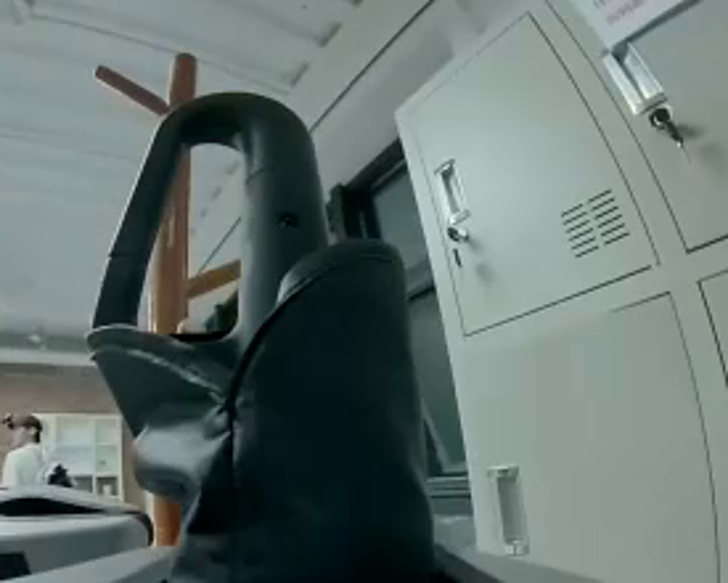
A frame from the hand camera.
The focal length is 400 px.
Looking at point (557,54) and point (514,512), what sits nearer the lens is point (514,512).
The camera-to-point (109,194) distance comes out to 215 centimetres.
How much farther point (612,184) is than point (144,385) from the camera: 34 centimetres.
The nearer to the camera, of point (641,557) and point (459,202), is point (641,557).
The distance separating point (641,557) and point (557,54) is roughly 61 centimetres.
